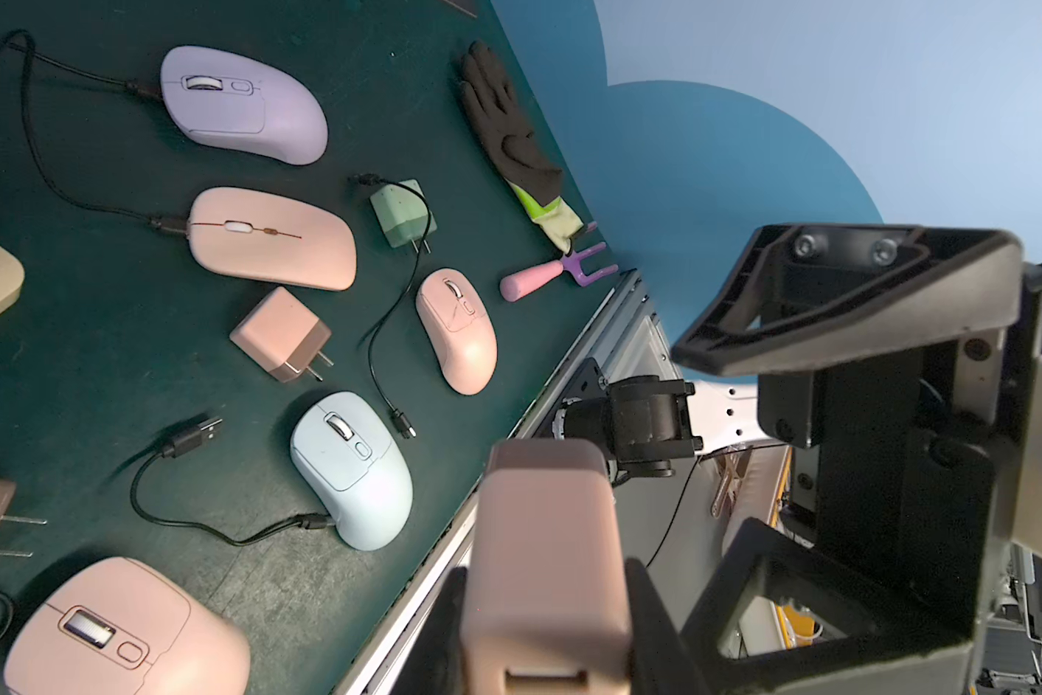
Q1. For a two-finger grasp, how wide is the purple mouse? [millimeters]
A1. 61

